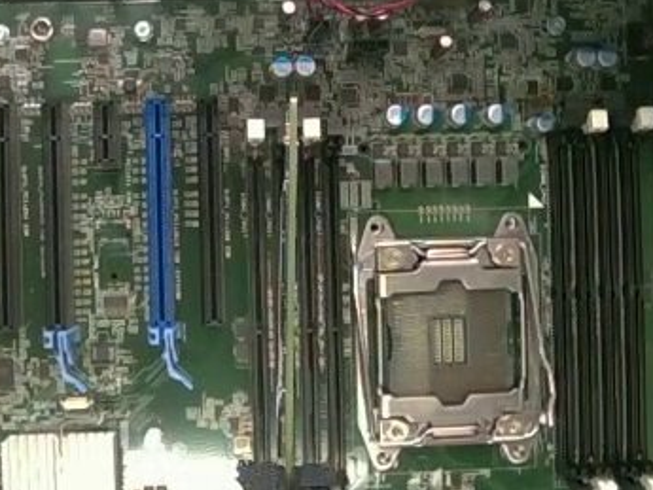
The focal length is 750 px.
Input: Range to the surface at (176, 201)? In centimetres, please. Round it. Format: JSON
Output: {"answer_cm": 30}
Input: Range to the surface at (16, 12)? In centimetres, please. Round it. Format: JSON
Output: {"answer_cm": 29}
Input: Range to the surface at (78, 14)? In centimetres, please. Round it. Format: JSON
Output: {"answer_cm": 29}
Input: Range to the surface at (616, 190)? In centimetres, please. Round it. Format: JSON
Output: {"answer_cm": 32}
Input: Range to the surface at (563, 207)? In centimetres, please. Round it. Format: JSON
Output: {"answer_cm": 32}
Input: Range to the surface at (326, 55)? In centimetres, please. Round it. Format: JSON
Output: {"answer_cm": 30}
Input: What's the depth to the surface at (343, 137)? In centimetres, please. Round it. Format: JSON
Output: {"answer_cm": 29}
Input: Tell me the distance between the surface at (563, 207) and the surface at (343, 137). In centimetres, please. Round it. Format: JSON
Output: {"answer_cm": 10}
